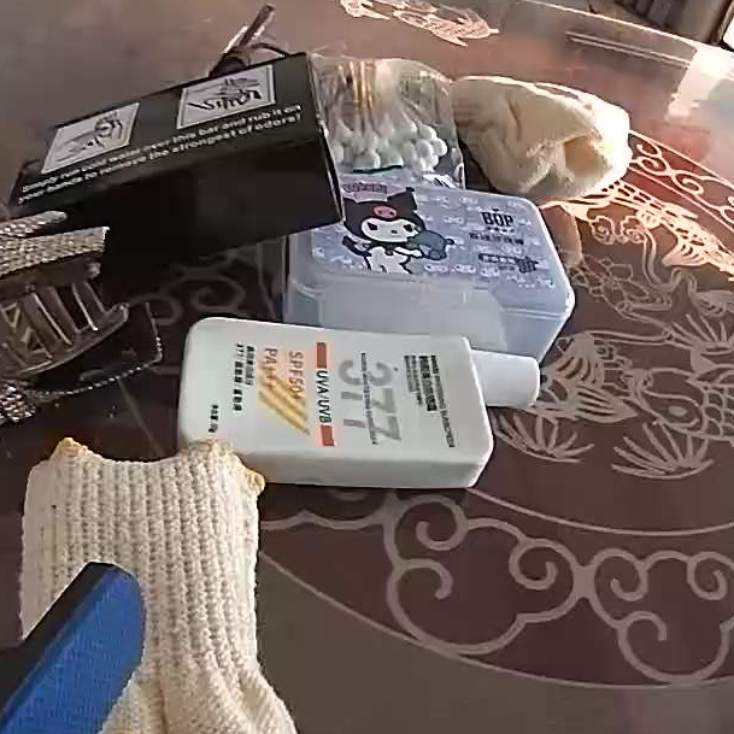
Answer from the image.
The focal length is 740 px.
Query: In a right-to-left scan of the image, is the black box near (187, 154) met before or after the midpoint?
(A) before (B) after
Result: (B)
Query: If a cloth were dragged sideways across the view toward the left, which would be the final one it met, the white bottle near (336, 409) or the knitted pouch near (163, 676)?
(A) the white bottle (B) the knitted pouch
Result: (B)
Query: If a crop box centered on the white bottle near (336, 409) were slid until it was centered on the knitted pouch near (163, 676), would it slide left or right?
(A) right (B) left
Result: (B)
Query: In a Cartesian frame with y pointing up over the image, would subtracting the y of the white bottle near (336, 409) from the y of the knitted pouch near (163, 676) give a positive or negative number?
(A) negative (B) positive
Result: (A)
Query: Relative to the black box near (187, 154), is steering to the left a move away from or toward it?
(A) toward (B) away from
Result: (A)
